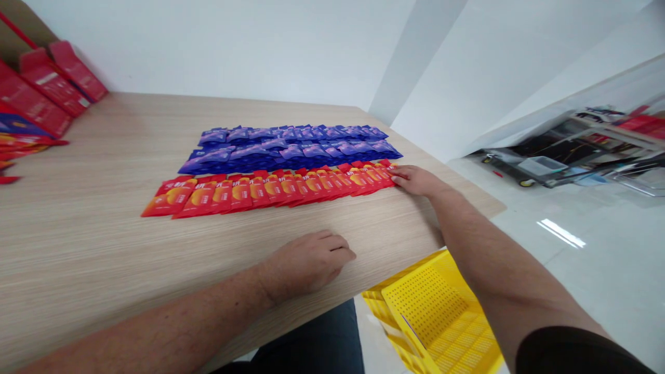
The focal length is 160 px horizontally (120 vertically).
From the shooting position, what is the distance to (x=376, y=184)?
423 mm

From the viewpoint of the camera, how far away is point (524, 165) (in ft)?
5.999

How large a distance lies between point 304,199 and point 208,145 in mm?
355

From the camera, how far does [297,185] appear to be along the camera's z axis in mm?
378

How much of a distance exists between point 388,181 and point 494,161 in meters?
2.642

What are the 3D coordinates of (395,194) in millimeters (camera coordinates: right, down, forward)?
(173, 24, 428)

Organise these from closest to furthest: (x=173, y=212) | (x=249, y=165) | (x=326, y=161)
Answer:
(x=173, y=212), (x=249, y=165), (x=326, y=161)

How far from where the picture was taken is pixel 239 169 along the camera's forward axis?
405 mm

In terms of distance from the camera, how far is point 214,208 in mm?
308

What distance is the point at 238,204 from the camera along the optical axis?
31.9 cm

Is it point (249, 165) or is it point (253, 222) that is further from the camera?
point (249, 165)

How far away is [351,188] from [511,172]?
2.655 m

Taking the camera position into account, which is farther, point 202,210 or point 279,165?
point 279,165

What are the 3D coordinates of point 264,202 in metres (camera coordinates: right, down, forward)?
(-0.135, 0.039, 0.334)

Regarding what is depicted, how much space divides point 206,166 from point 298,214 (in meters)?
0.258

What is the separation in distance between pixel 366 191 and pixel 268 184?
237 mm

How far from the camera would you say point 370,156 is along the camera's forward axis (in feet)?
1.648

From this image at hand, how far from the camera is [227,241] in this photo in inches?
10.87

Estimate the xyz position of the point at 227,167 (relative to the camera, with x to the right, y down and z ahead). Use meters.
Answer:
(-0.246, -0.064, 0.389)

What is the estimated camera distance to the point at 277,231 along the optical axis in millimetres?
303

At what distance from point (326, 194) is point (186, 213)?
0.879 feet

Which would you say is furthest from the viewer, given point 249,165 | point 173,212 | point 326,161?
point 326,161
